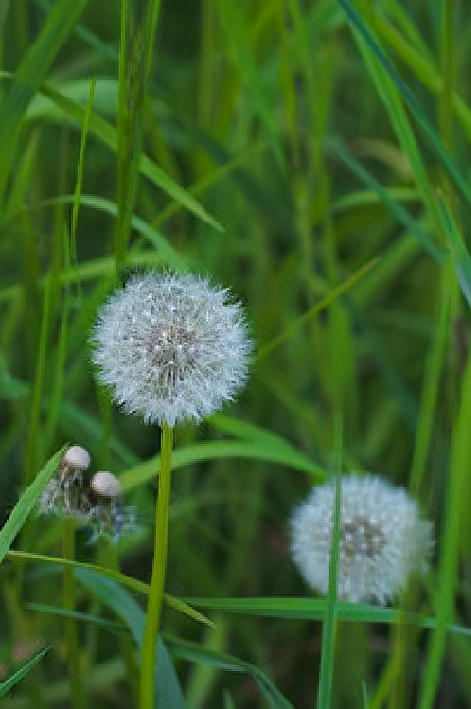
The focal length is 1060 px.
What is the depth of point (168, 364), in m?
0.27
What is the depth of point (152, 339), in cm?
27.2
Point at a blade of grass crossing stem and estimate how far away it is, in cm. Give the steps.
Position in the image: (67, 265)
Edge pixels: (47, 440), (93, 80)
Size in the image = sqrt((93 - 47)^2 + (440 - 80)^2) = 363 px
True size ≈ 11.0 cm
Depth = focal length * true size / size in the image = 1060 * 11.0 / 363 = 32.1 cm
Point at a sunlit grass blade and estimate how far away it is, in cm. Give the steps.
Position in the image: (433, 375)
Edge pixels: (414, 492), (450, 260)
Size in the image = sqrt((450 - 414)^2 + (492 - 260)^2) = 235 px
True size ≈ 7.0 cm
Depth = focal length * true size / size in the image = 1060 * 7.0 / 235 = 31.6 cm
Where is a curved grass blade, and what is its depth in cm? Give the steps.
Position in the image: (227, 452)
Edge pixels: (122, 473), (323, 468)
Size in the image = sqrt((323 - 122)^2 + (473 - 468)^2) = 201 px
True size ≈ 6.2 cm
Depth = focal length * true size / size in the image = 1060 * 6.2 / 201 = 32.7 cm
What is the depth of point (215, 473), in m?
0.38
